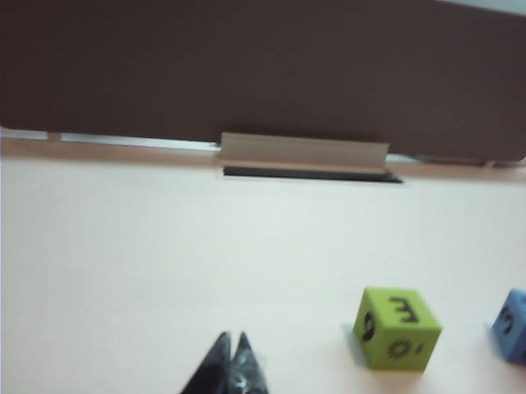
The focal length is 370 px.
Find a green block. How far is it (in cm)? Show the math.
Position in the image: (397, 330)
Edge pixels: (354, 327), (440, 331)
Apparent size = sqrt((440 - 354)**2 + (331 - 327)**2) = 86 px
Real size ~ 7.5 cm
Distance from the camera = focal length * real size / apparent size = 370 * 7.5 / 86 = 32.3 cm
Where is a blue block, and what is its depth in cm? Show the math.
Position in the image: (510, 323)
Edge pixels: (509, 293), (509, 360)
Apparent size = 360 - 293 = 67 px
Real size ~ 6.4 cm
Distance from the camera = focal length * real size / apparent size = 370 * 6.4 / 67 = 35.3 cm
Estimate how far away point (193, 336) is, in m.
0.334
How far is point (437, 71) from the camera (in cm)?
79.2
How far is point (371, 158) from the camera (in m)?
0.838
